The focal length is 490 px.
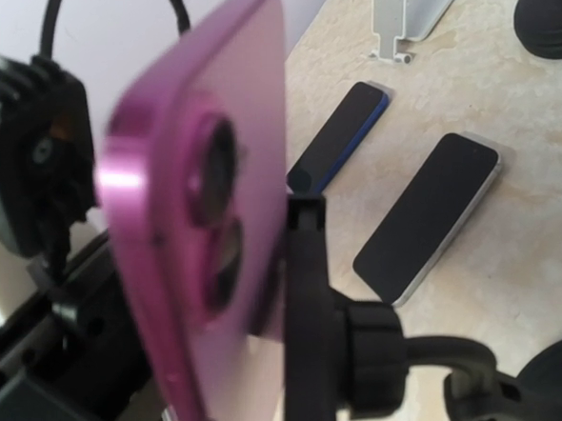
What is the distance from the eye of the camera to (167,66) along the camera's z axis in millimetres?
65

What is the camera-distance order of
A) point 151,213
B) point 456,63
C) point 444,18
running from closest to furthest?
point 151,213, point 456,63, point 444,18

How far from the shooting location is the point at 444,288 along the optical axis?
34.3 centimetres

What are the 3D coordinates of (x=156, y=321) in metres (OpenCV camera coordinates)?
(-0.019, 0.017, 0.070)

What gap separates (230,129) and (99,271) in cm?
10.9

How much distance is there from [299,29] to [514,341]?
666mm

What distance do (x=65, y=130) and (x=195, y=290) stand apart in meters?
0.075

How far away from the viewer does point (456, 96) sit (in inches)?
16.80

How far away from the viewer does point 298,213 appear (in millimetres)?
141

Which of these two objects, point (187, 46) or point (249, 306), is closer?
point (187, 46)

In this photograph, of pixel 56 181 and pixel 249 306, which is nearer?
pixel 249 306

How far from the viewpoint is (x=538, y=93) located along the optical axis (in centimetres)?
35.5

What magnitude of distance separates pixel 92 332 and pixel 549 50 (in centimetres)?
38.5

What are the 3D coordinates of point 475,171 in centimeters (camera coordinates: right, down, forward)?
(14.9, -2.9, 35.7)

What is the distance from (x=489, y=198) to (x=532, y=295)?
89 mm

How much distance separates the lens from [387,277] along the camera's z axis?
380 millimetres

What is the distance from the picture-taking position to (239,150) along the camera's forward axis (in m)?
0.086

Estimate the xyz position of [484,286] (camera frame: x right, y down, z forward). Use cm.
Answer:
(14.0, 5.2, 31.8)

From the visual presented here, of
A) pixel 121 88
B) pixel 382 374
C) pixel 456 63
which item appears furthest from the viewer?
pixel 121 88

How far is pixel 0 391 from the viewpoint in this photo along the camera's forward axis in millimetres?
123

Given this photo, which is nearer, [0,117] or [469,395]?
[0,117]

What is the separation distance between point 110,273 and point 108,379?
0.042 metres

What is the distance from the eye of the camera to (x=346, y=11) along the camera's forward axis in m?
0.683
